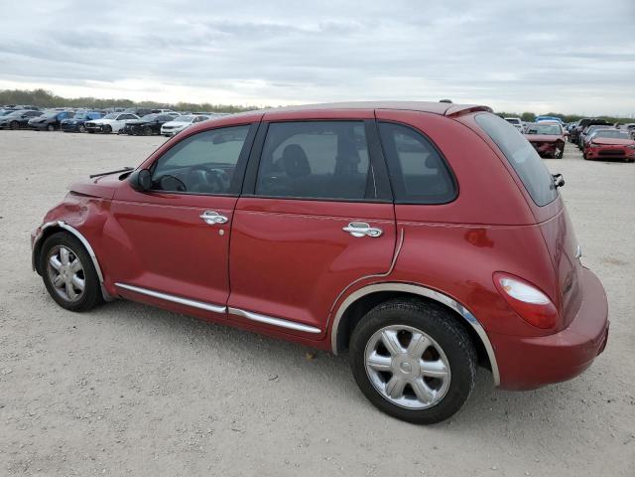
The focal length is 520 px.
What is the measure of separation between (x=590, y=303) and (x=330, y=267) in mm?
1551

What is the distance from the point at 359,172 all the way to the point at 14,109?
4950 centimetres

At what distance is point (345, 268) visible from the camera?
2.96 m

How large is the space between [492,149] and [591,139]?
2128 centimetres

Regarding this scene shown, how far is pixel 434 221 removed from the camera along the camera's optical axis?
2.77 m

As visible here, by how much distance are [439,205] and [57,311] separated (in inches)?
134

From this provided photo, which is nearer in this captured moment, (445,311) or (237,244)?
(445,311)

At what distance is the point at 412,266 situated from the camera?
2.76m

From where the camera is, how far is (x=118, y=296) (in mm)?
4137

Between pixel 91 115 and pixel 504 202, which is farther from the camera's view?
pixel 91 115

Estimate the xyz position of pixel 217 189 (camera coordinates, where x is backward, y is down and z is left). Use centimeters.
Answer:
(-355, -34, 68)

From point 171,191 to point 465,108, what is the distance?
6.84 feet

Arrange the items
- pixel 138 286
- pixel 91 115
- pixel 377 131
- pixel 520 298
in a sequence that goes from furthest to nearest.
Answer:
pixel 91 115 → pixel 138 286 → pixel 377 131 → pixel 520 298

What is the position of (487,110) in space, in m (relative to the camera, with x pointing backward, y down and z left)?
(-3.47, -0.85, -1.14)

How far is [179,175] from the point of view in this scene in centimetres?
380

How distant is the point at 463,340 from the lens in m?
2.74

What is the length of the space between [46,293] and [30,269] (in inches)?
32.8

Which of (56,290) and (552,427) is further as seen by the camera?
(56,290)

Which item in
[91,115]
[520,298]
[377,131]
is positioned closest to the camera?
[520,298]

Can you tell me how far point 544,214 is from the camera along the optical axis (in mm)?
2816

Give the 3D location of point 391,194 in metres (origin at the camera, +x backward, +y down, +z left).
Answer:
(-2.92, -0.25, -0.42)

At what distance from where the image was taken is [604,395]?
3320 mm

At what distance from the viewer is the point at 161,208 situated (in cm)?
371
